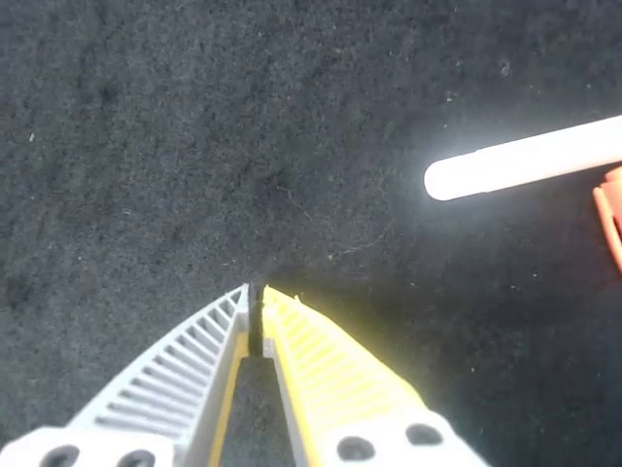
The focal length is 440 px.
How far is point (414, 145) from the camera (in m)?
0.144
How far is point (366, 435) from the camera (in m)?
0.076
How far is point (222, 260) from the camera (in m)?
0.150
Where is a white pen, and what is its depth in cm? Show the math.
Location: (525, 161)
Endpoints: (520, 139), (530, 182)
Span in the image = sqrt((530 - 520)^2 + (182 - 139)^2) = 44 px
Actual span ≈ 1.4 cm
Distance = focal length * actual span / span in the image = 440 * 1.4 / 44 = 14.0 cm
